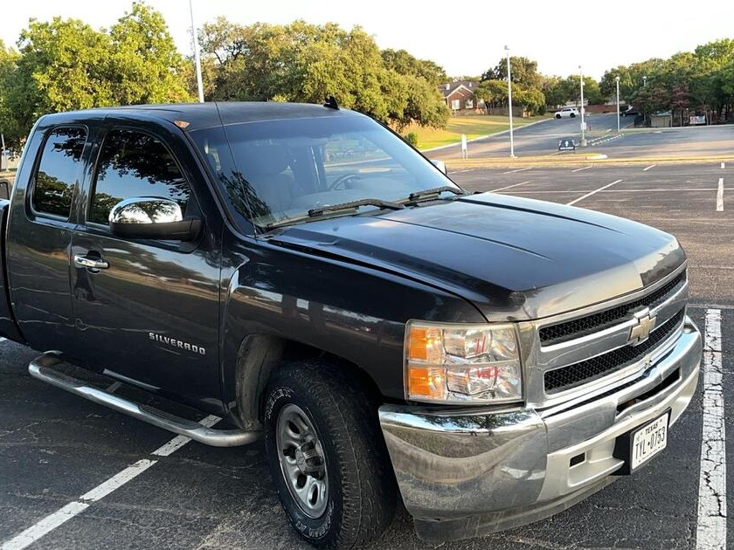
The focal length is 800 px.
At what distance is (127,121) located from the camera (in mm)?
4280

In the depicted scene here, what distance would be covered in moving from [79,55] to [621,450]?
124 feet

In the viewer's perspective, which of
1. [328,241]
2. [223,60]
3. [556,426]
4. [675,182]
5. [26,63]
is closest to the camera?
[556,426]

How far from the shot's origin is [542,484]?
2875 mm

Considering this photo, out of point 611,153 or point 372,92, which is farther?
point 372,92

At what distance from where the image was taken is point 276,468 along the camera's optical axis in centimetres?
355

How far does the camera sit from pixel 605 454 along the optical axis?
3071 mm

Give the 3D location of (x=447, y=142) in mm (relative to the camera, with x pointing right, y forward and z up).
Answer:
(6878, 68607, 11301)

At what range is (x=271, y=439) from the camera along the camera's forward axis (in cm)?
354

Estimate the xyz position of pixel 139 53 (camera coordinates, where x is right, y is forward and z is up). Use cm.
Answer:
(-1108, 3847, 1078)

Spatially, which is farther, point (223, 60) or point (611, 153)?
point (223, 60)

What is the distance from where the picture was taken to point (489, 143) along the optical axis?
2491 inches

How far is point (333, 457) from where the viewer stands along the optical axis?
123 inches

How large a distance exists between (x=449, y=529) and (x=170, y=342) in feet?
5.43

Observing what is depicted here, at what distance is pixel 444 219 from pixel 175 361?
1482 mm

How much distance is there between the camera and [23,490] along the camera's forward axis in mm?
4179

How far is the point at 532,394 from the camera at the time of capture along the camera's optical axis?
2911mm

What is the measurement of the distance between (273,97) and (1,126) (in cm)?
1953

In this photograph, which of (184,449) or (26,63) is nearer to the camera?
(184,449)

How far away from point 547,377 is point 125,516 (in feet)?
7.19

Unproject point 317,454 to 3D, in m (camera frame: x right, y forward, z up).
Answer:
(-0.21, 3.32, -0.75)

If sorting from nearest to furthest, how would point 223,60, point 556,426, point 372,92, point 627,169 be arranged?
point 556,426 < point 627,169 < point 372,92 < point 223,60

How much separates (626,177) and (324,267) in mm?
22134
